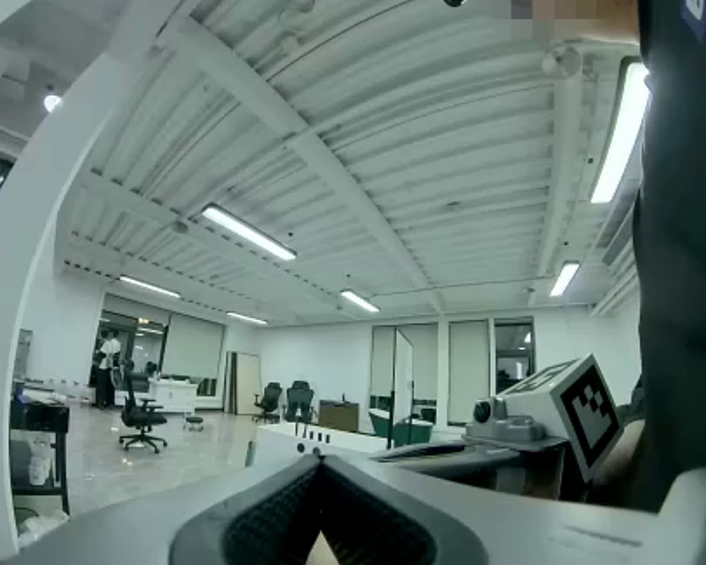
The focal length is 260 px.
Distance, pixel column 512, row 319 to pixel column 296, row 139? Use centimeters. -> 489.7 centimeters.
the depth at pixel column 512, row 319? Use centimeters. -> 476.3 centimeters.
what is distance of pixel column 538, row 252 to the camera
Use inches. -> 125.2 inches.
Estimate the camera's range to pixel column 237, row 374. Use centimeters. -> 484.8 centimeters.
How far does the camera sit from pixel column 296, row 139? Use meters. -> 1.682 meters.
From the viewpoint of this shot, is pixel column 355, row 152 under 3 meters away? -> Yes.
